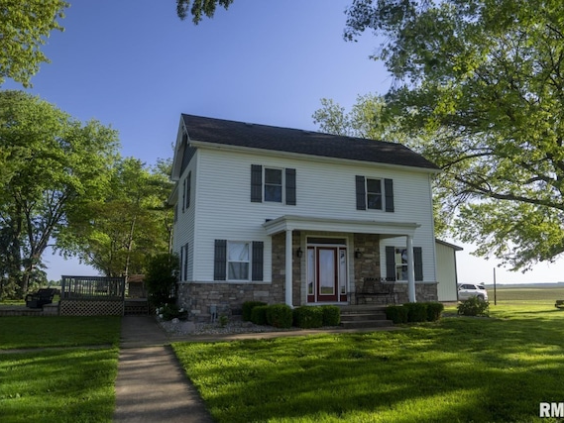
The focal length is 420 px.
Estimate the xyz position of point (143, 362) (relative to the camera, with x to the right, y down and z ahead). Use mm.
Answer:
(-2421, 2628, 7249)

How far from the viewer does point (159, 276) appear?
15.2 m

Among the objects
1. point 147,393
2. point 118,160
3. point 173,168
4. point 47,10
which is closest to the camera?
point 147,393

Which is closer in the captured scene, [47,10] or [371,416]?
[371,416]

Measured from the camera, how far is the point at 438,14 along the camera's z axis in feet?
27.8

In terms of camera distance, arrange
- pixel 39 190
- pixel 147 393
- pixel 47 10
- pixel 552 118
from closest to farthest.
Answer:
pixel 147 393 → pixel 47 10 → pixel 552 118 → pixel 39 190

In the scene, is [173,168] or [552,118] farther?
[173,168]

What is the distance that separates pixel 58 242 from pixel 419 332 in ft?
90.9

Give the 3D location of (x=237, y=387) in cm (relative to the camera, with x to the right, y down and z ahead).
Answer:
(-58, 228, 537)

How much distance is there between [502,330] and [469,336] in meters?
1.52

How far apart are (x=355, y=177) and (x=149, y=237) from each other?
49.4 ft

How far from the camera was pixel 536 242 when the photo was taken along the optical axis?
21.0 m

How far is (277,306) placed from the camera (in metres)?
11.3

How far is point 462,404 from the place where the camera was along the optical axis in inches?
187

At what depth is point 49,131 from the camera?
89.8ft

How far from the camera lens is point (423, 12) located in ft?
24.5

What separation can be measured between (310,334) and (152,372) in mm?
4367

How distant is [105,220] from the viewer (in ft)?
85.2

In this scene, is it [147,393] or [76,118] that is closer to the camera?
[147,393]

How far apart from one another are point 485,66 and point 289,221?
1063 centimetres

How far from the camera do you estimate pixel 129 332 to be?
10.9m

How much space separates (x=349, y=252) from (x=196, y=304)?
5.66 metres

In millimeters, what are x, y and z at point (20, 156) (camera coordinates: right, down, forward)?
(-15967, -3387, 25362)
